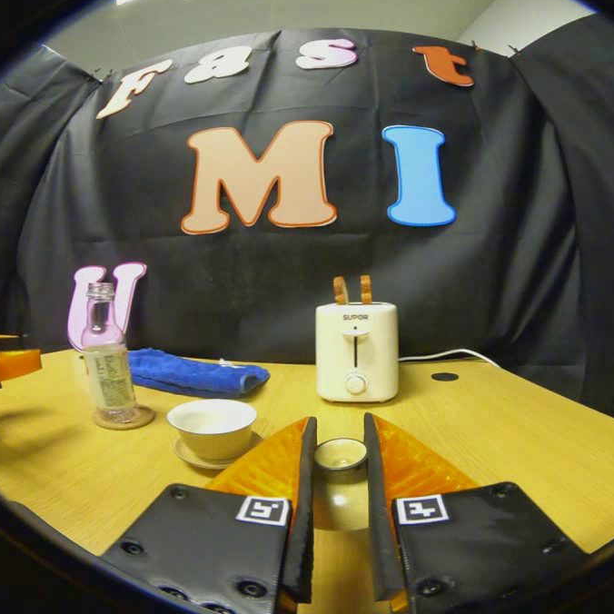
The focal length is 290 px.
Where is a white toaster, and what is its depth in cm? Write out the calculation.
Location: (357, 326)
Edges: (315, 351), (398, 351)
Size in the image = 398 - 315 = 83 px
Physical size ~ 13.8 cm
Depth = focal length * physical size / size in the image = 290 * 13.8 / 83 = 48.2 cm
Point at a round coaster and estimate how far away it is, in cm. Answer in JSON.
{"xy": [143, 417], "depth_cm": 30.9}
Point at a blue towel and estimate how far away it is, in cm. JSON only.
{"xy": [163, 371], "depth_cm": 46.7}
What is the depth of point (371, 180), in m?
0.695
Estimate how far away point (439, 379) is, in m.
0.575
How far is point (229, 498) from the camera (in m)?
0.063
